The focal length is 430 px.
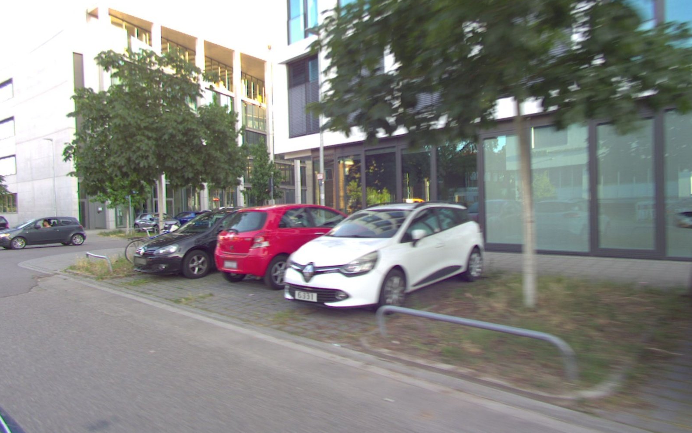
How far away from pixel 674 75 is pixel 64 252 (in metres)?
23.0

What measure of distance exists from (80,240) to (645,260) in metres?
24.1

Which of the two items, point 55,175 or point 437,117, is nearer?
point 437,117

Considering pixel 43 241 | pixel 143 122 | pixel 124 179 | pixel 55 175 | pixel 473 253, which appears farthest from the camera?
pixel 55 175

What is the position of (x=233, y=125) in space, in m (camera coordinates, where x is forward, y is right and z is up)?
(13.31, -3.45, 2.73)

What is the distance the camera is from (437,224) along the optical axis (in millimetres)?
6991

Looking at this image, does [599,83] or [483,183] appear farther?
[483,183]

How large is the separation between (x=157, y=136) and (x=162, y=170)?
0.95m

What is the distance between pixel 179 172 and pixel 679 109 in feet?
35.8

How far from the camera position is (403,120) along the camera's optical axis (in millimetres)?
5144

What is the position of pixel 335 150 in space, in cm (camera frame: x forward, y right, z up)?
(1522, -37, 225)

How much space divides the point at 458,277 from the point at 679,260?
4733mm

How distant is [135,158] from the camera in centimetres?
1042

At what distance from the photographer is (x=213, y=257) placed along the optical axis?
27.4 feet

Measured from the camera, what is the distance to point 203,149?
39.3ft

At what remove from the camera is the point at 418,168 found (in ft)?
66.9

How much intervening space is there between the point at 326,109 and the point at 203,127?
26.3ft

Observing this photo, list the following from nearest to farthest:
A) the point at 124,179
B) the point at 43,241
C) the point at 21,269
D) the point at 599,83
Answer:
the point at 599,83
the point at 124,179
the point at 21,269
the point at 43,241

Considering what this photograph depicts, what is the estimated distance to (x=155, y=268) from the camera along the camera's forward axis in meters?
9.18

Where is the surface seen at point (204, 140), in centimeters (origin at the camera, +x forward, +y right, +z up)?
(1151, -374, 196)

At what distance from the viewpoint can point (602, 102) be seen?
14.7ft

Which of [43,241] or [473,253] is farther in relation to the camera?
[43,241]

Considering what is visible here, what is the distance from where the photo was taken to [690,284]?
5828 millimetres
